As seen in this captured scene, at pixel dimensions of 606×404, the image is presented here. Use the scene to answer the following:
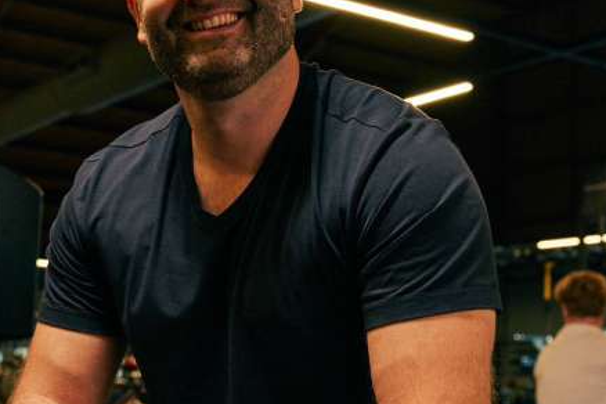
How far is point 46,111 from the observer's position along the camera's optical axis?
9096 millimetres

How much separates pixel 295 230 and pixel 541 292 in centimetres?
1407

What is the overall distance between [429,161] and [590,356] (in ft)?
9.18

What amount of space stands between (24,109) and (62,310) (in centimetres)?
828

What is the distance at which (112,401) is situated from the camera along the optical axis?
7.60 meters

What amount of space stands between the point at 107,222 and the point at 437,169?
0.41 metres

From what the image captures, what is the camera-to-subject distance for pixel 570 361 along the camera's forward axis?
3.75 meters

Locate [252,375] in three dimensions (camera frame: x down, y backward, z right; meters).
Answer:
(0.19, -1.13, -0.05)

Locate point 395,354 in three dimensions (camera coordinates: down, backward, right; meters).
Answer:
(0.15, -1.03, 0.09)

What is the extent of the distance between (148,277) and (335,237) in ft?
0.76

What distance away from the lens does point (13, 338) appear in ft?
7.21

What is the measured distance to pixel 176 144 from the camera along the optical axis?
129cm

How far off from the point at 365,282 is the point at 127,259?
0.30 metres

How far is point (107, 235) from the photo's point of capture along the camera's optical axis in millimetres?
1250

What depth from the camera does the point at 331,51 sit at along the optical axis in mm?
11047

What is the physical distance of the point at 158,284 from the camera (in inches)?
46.7

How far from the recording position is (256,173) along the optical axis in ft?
3.94

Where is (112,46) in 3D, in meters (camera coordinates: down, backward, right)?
(-1.27, -8.65, -1.56)
